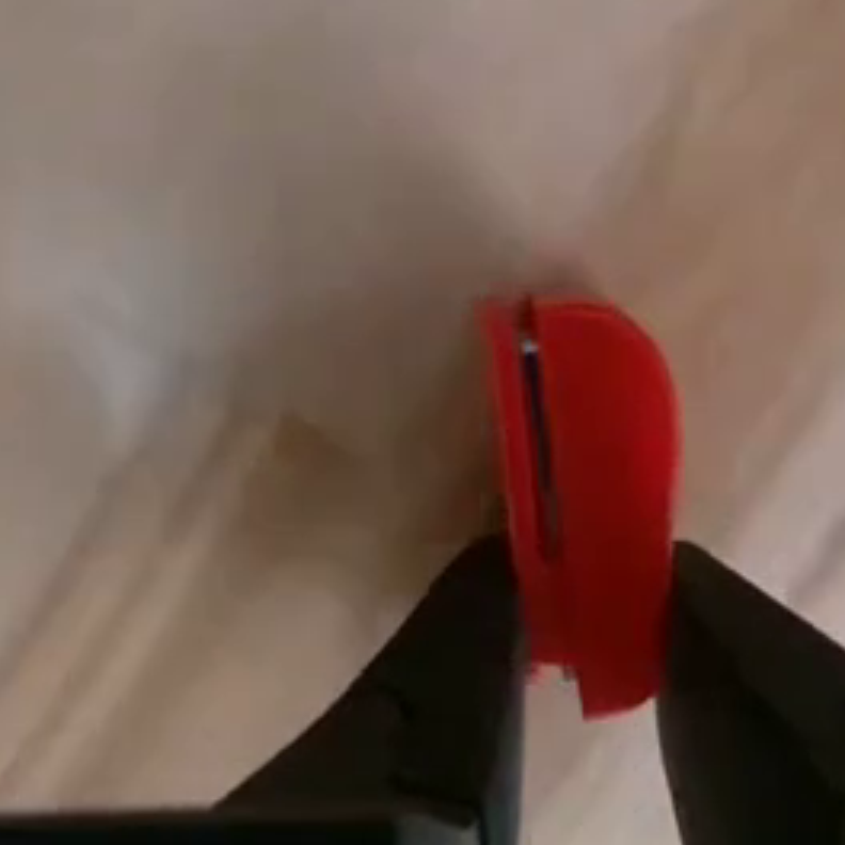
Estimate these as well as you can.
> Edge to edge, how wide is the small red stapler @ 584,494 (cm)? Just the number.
1.6
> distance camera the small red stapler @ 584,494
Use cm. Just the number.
9.3
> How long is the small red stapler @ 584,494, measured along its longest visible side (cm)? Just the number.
3.9
